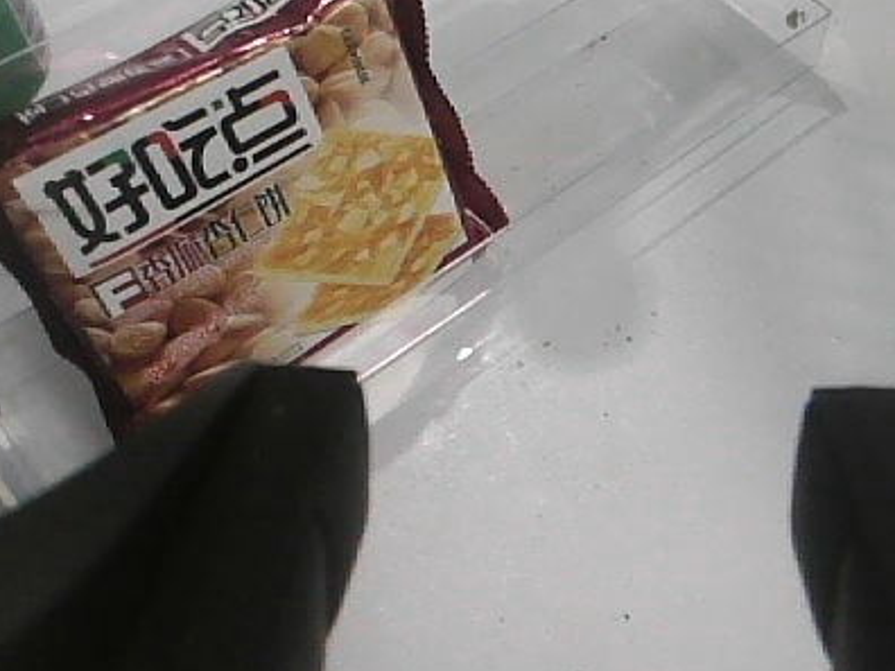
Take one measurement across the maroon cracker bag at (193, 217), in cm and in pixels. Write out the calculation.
Real span ≈ 13.4 cm
Edge pixels: (33, 297), (442, 93)
Span in pixels = sqrt((442 - 33)^2 + (297 - 93)^2) = 457 px
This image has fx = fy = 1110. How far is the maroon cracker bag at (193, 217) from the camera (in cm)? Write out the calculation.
Depth = focal length * real span / span in pixels = 1110 * 13.4 / 457 = 32.5 cm
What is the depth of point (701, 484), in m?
0.371
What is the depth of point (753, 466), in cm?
37.6
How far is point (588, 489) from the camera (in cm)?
36.9
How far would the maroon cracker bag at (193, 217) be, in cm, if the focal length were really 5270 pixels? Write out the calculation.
Depth = focal length * real span / span in pixels = 5270 * 13.4 / 457 = 154.5 cm
